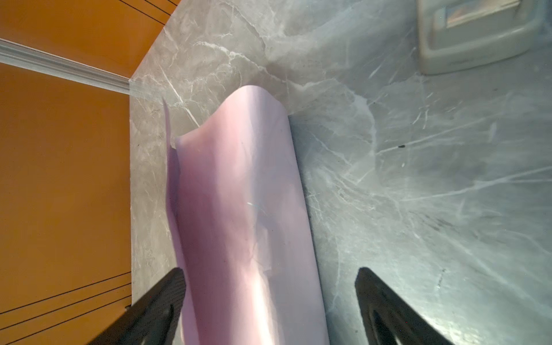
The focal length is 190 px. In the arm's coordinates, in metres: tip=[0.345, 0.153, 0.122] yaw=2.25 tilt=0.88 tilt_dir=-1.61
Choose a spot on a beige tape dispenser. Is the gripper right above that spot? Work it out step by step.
Beige tape dispenser: pixel (478, 39)
Where the gripper would land: (349, 232)
Gap right in the picture: about 0.083 m
Gap up in the picture: about 0.116 m
Picture right, in the arm's axes = (cos(yaw), sin(yaw)) = (cos(2.25), sin(2.25)) = (-0.628, 0.778)
Picture up, in the arm's axes = (-sin(yaw), cos(yaw)) = (-0.778, -0.628)
Move = gap right * picture right + gap up * picture up = 0.083 * (-0.628, 0.778) + 0.116 * (-0.778, -0.628) = (-0.142, -0.008) m
Goal = tip + move = (0.345, 0.153) + (-0.142, -0.008) = (0.203, 0.145) m
Length of the move = sqrt((-0.142)^2 + (-0.008)^2) = 0.142 m
Lined up (within 0.02 m)? 0.142 >= 0.02, so no
